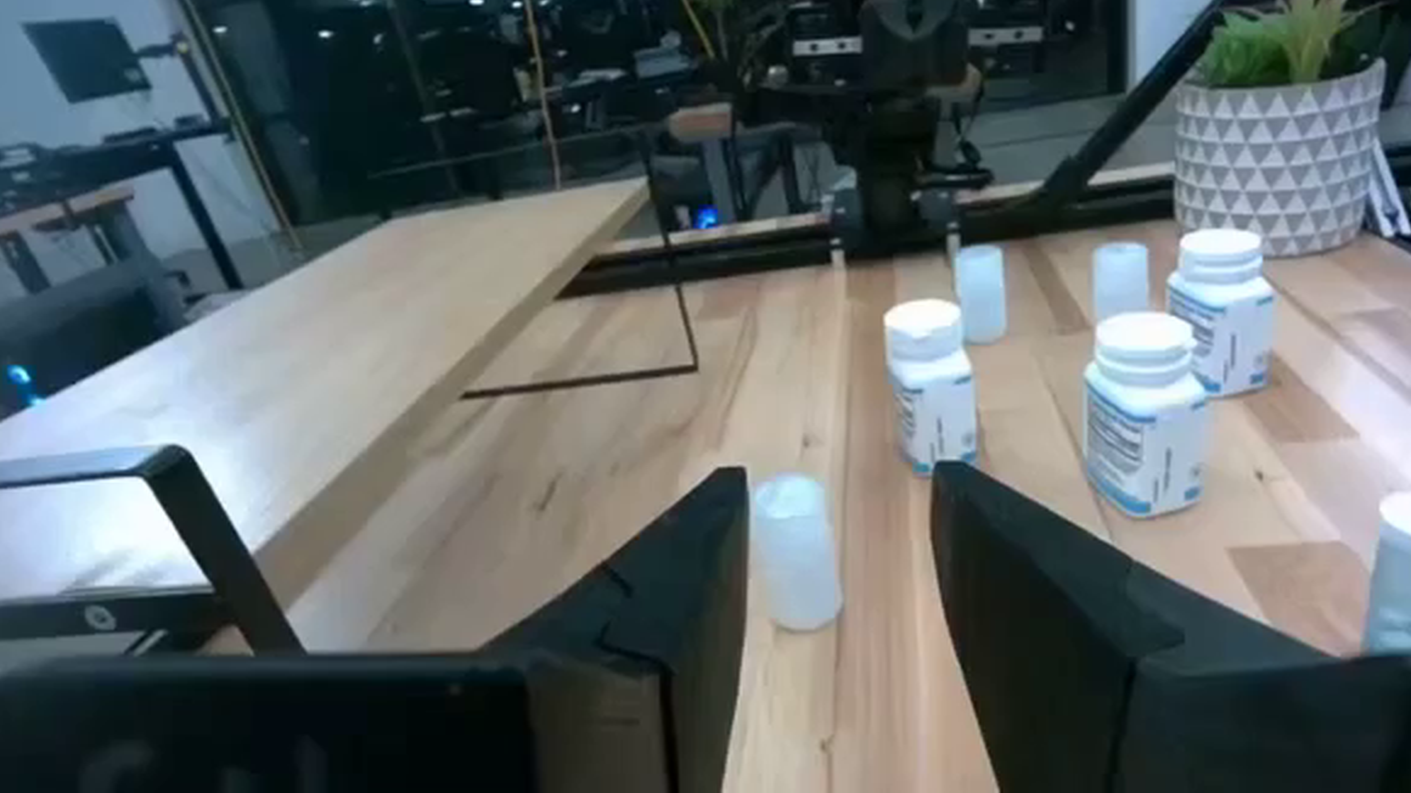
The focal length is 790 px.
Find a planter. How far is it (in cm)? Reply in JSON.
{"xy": [1273, 159], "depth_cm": 56.0}
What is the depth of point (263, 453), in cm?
23.8
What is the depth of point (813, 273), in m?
0.755
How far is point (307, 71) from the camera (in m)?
4.132
